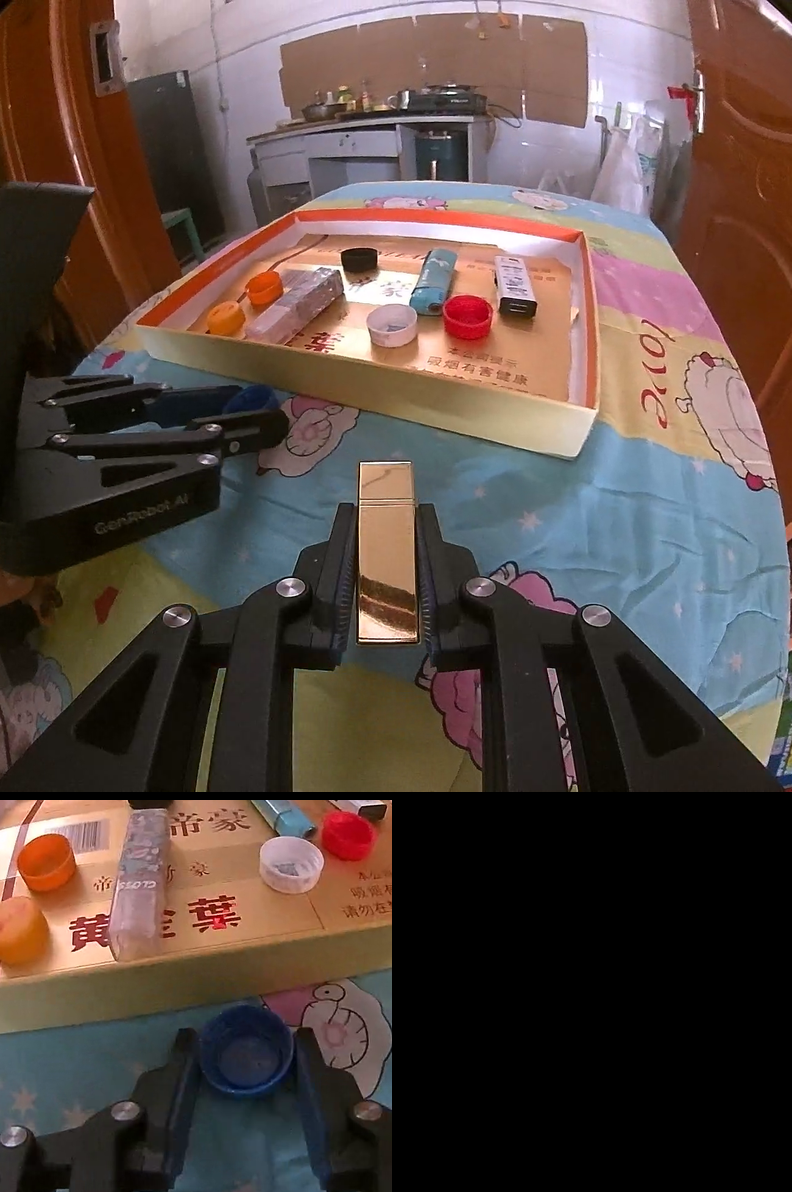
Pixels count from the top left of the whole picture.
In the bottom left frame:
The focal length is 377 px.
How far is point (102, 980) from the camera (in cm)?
10.9
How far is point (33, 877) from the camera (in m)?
0.156
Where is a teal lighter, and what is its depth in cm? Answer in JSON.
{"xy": [273, 800], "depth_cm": 20.4}
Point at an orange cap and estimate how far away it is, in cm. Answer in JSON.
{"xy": [47, 862], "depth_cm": 16.7}
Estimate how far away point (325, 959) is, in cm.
13.3
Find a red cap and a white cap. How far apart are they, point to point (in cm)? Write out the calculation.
Red cap: at (348, 835), depth ≈ 20.0 cm
White cap: at (292, 864), depth ≈ 17.4 cm
Gap across the image ≈ 4.3 cm
Depth gap = 20.0 - 17.4 = 2.6 cm
Total distance = √(gap across the image² + depth gap²) = √(4.3² + 2.6²) = 5.0 cm
